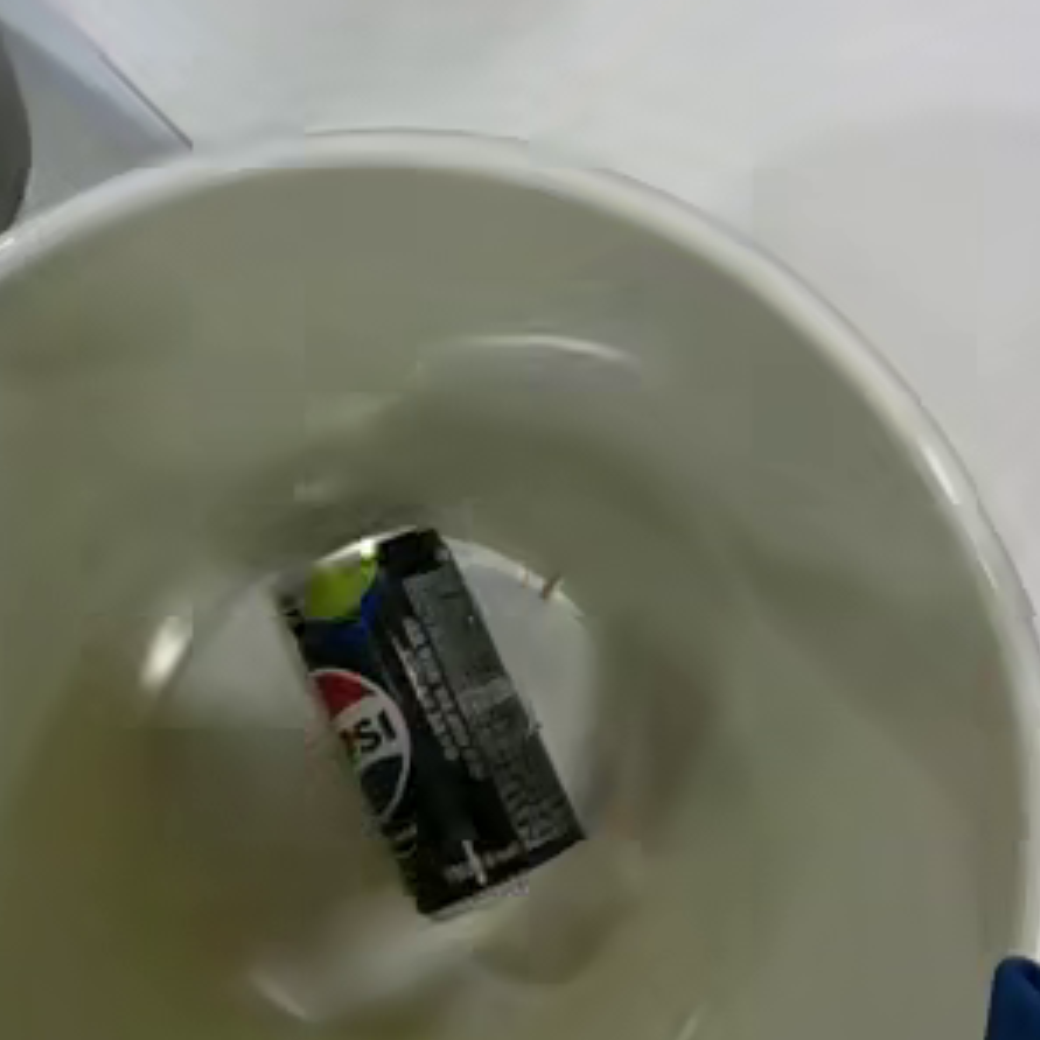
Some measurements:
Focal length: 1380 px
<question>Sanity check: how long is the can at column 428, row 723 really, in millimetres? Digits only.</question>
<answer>104</answer>
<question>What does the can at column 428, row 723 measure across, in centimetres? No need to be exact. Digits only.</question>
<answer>5</answer>
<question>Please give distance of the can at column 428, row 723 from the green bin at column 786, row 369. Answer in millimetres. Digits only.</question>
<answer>174</answer>
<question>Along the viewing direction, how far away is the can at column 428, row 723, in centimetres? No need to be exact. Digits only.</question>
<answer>38</answer>
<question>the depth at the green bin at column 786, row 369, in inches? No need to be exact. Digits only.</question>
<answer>9</answer>
